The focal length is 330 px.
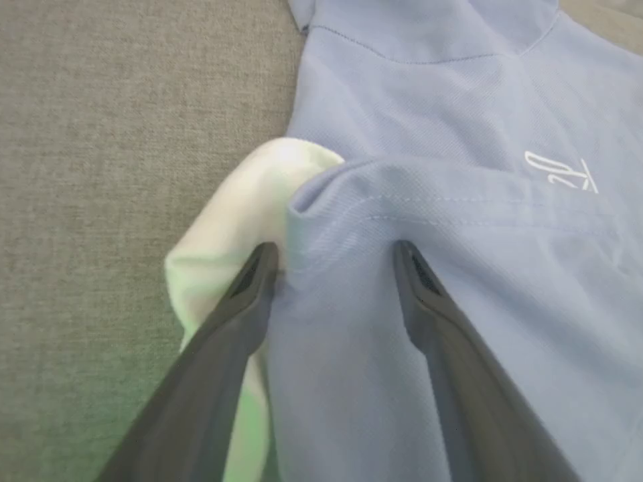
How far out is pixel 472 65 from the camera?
0.507ft

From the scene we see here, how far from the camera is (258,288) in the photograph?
0.293 ft

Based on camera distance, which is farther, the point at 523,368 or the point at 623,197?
the point at 623,197

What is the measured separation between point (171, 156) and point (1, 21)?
87 mm

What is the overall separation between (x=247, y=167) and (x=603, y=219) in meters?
0.169

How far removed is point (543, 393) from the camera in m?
0.122

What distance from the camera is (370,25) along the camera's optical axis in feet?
0.482

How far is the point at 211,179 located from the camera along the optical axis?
0.373 feet

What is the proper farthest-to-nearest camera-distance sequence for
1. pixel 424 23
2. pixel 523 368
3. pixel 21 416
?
pixel 424 23 > pixel 523 368 > pixel 21 416

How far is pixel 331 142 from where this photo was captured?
0.406ft

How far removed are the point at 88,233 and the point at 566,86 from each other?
0.244m

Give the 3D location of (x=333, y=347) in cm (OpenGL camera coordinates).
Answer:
(0.4, -3.6, -11.0)

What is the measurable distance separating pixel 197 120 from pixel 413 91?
0.094 m

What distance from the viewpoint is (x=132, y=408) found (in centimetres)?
9.6

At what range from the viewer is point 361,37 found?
0.475 feet

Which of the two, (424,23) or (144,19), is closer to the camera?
(144,19)

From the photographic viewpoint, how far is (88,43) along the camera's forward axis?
0.384 ft

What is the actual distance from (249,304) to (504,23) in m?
0.202

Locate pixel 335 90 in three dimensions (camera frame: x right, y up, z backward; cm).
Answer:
(0.6, 6.2, -13.2)

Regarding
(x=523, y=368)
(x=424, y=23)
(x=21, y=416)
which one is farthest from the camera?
(x=424, y=23)

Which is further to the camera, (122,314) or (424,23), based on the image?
(424,23)

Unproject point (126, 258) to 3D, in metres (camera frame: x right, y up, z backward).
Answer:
(-0.062, -0.006, -0.104)
